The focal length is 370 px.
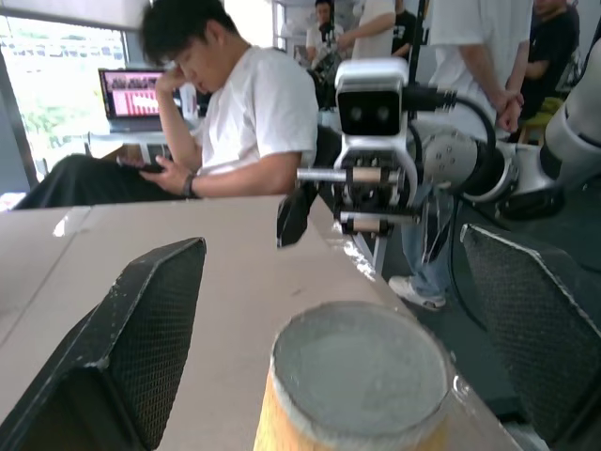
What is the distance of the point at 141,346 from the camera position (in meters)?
0.064

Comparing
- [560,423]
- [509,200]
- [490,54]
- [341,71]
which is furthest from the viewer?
[490,54]

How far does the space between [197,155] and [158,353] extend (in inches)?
40.91

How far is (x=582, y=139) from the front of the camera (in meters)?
0.303

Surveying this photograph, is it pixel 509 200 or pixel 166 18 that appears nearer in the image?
pixel 509 200

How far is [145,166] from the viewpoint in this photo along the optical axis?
94.0 centimetres

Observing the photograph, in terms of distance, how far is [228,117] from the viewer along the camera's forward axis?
3.087 feet

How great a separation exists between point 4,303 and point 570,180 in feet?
1.818

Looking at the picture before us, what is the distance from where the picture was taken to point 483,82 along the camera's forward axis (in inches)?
49.33

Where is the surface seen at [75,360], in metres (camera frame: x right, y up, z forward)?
(-0.035, -0.020, 0.056)

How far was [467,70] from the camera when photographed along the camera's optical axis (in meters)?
1.248

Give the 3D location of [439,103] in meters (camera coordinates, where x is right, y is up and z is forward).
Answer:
(0.089, 0.080, 0.234)

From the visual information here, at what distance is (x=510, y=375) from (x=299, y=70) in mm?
927

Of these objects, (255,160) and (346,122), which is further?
(255,160)

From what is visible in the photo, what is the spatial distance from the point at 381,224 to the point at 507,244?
16.9 centimetres

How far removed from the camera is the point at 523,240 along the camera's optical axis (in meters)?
0.081

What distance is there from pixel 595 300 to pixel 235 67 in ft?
3.268

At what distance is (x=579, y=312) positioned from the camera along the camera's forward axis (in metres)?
0.061

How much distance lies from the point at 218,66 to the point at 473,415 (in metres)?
0.923

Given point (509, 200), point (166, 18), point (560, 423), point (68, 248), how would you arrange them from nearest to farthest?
point (560, 423) < point (509, 200) < point (68, 248) < point (166, 18)

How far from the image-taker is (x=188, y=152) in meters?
1.037

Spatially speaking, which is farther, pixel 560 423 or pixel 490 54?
pixel 490 54

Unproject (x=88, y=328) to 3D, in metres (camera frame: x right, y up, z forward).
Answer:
(-0.035, -0.017, 0.061)
